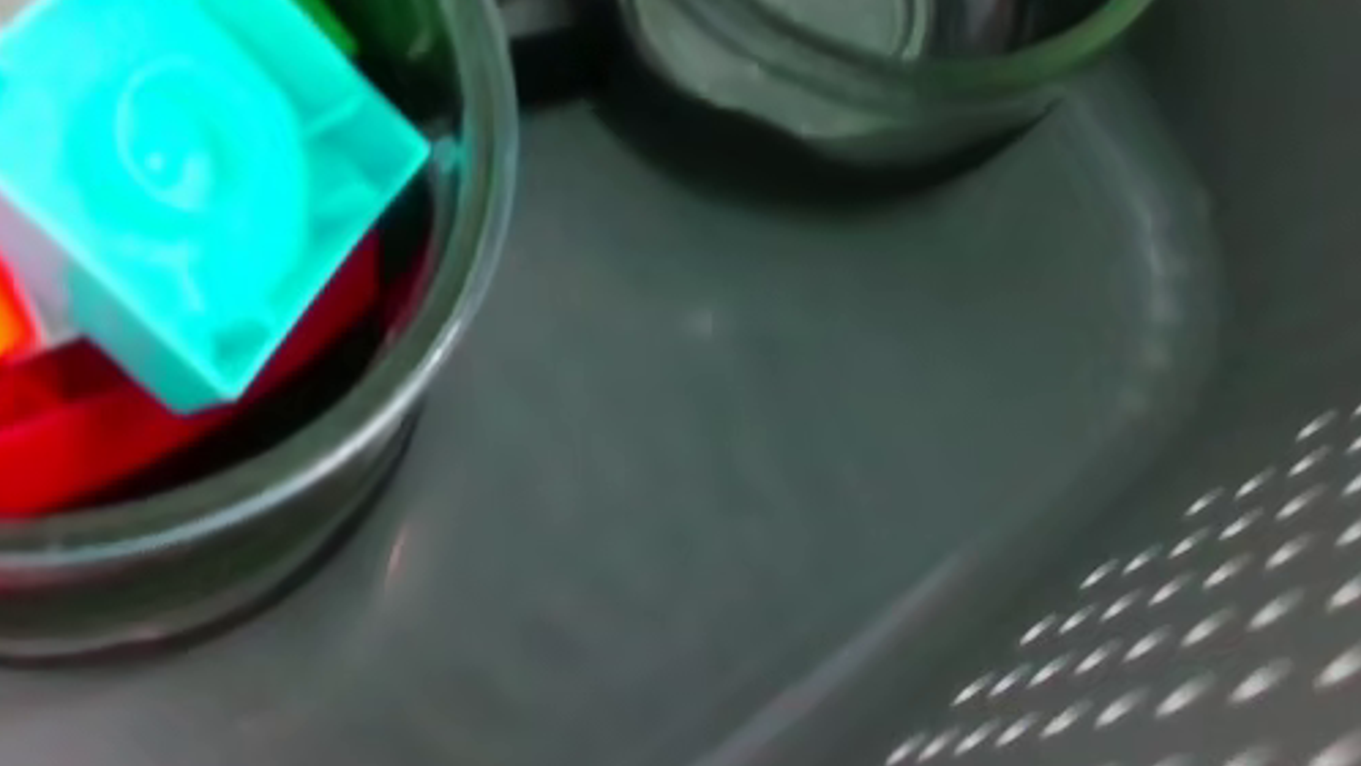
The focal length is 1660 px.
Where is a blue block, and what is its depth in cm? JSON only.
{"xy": [165, 145], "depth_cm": 13.7}
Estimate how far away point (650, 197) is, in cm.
22.5
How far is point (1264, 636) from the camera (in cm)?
11.8
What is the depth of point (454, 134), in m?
0.143
